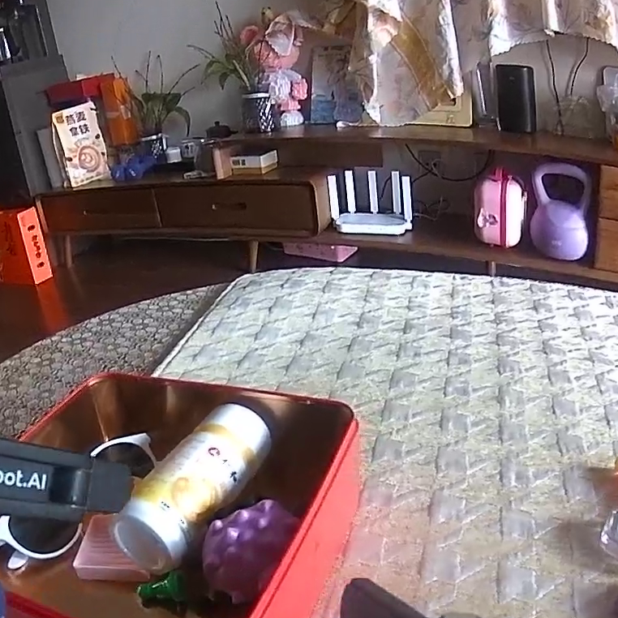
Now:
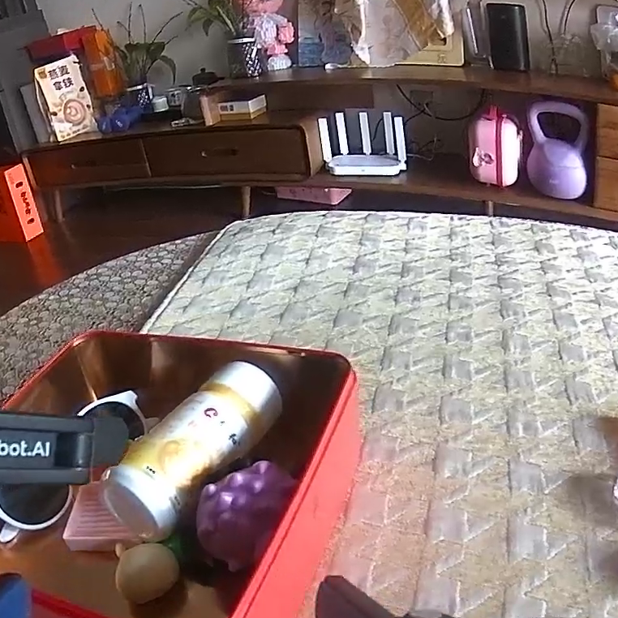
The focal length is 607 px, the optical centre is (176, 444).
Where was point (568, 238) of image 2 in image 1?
[565, 298]
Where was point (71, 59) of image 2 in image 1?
[89, 106]
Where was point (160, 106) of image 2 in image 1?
[174, 157]
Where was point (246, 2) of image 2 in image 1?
[263, 57]
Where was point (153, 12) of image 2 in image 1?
[171, 63]
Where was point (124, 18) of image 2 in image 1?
[142, 67]
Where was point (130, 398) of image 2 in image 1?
[142, 440]
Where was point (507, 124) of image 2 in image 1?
[512, 185]
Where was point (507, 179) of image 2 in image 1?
[510, 240]
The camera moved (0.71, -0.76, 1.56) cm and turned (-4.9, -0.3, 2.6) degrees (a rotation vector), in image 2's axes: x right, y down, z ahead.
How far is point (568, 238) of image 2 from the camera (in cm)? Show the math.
Match in image 1: (565, 298)
Lens distortion: too large to triangulate
Estimated depth ≈ 47.5 cm
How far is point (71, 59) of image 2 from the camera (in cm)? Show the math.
Match in image 1: (89, 106)
Lens distortion: too large to triangulate
Estimated depth ≈ 191.4 cm
